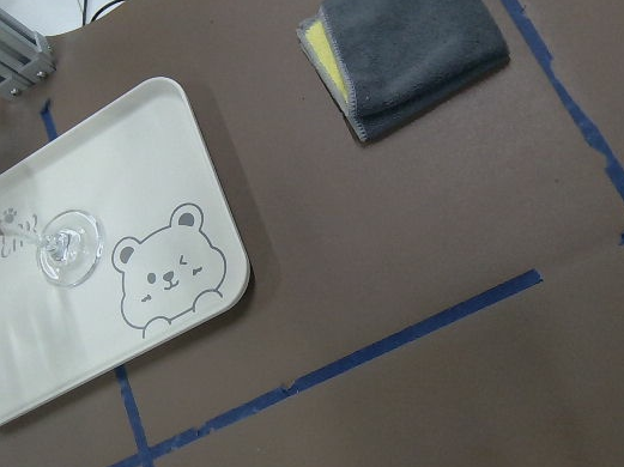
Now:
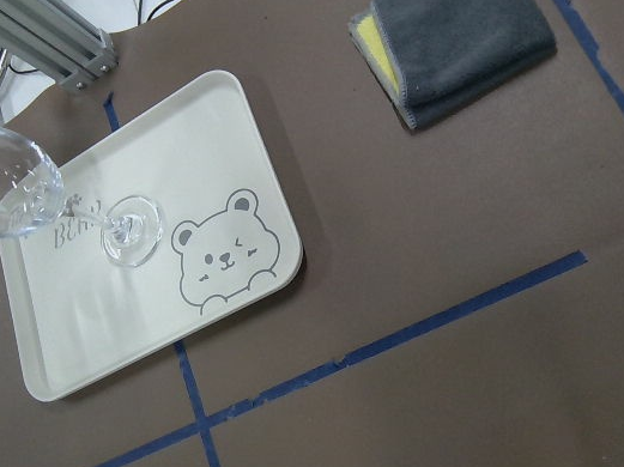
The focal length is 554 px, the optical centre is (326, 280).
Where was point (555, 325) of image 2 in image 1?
[511, 347]
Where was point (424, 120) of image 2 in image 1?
[375, 132]
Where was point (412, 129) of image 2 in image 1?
[363, 141]
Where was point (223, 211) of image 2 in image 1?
[167, 227]
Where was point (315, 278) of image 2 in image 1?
[263, 298]
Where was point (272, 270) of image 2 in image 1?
[218, 289]
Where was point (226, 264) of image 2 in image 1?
[170, 283]
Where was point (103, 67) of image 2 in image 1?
[40, 73]
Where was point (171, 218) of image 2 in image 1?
[112, 234]
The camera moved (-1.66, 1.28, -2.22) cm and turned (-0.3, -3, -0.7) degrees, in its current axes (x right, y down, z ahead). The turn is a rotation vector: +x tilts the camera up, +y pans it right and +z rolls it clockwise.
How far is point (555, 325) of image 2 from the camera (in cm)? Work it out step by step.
Match in image 1: (511, 347)
Lens distortion: small
Corrected for the turn = (511, 347) rotated by (0.3, 3, 0.7) degrees = (543, 348)
Disparity in y = 348 - 325 = 23 px
Pixels from centre = 348 - 280 = 68 px
Depth = (focal length × move down - pixels from centre × move ahead) / disparity = (554 × 1.28 - 68 × (-2.22)) / 23 = (709.12 - (-150.96)) / 23 = 860.08 / 23 = 37.4 cm
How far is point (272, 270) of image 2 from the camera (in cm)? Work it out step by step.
Match in image 1: (218, 289)
Lens distortion: small
Corrected for the turn = (218, 289) rotated by (0.3, 3, 0.7) degrees = (248, 285)
Disparity in x = 248 - 272 = -24 px
Pixels from centre = 248 - 326 = -78 px
Depth = (focal length × move right - pixels from centre × move ahead) / disparity = (554 × (-1.66) - (-78) × (-2.22)) / (-24) = (-919.64 - 173.16) / (-24) = -1092.8 / (-24) = 45.5 cm
